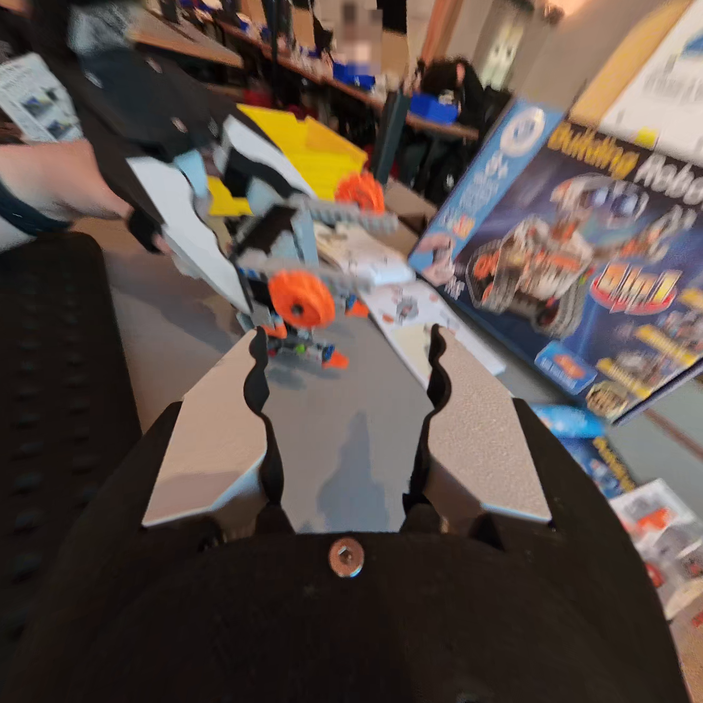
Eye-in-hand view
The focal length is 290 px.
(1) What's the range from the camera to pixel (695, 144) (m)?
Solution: 0.315 m
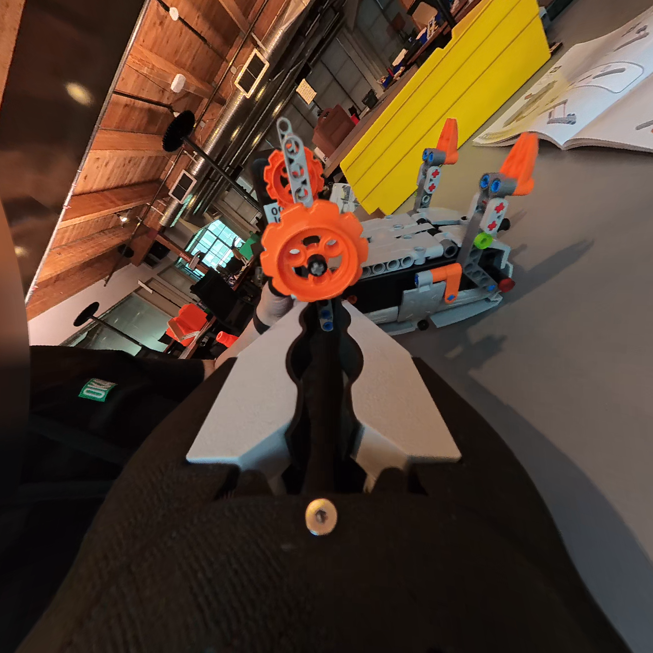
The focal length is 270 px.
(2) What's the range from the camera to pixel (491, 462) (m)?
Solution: 0.063 m
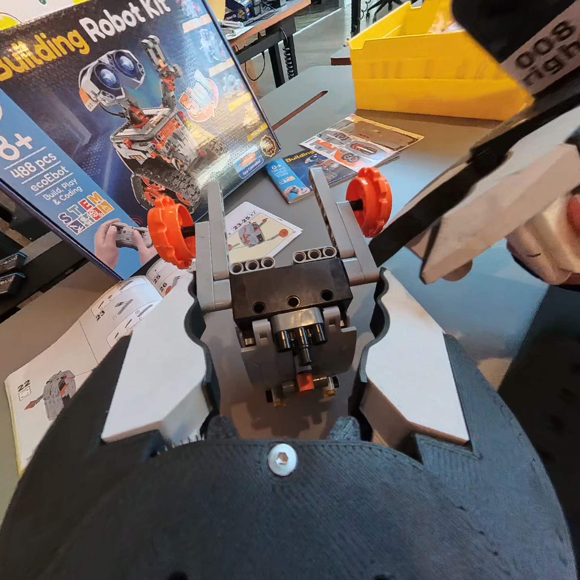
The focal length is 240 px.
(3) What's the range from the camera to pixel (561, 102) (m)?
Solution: 0.113 m
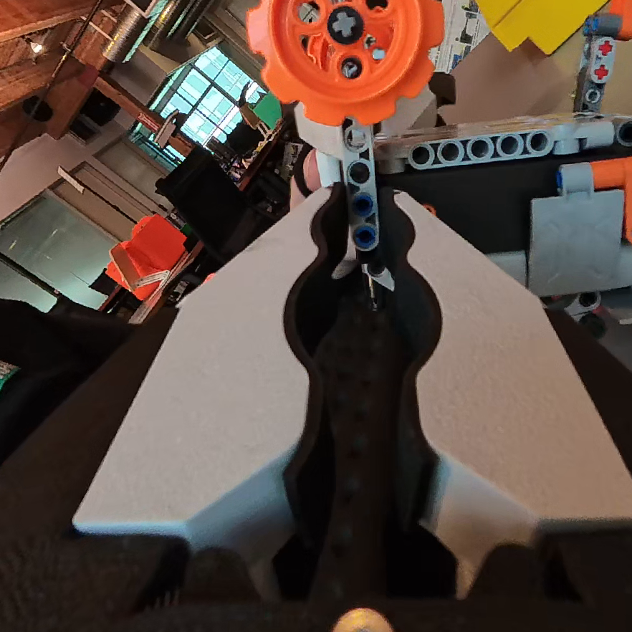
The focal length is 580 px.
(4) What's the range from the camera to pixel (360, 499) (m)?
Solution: 0.237 m
